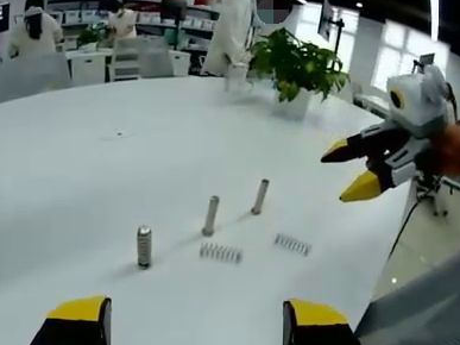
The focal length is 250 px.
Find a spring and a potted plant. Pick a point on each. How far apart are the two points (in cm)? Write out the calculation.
Spring: pixel (225, 253), depth: about 30.9 cm
Potted plant: pixel (301, 68), depth: about 75.3 cm
Offset across the image: about 58.7 cm
Depth offset = 75.3 - 30.9 = 44.4 cm
Total distance = sqrt(offset across the image^2 + depth offset^2) = sqrt(58.7^2 + 44.4^2) = 73.6 cm
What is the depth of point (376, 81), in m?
4.009
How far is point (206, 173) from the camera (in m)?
0.468
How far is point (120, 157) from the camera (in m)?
0.478
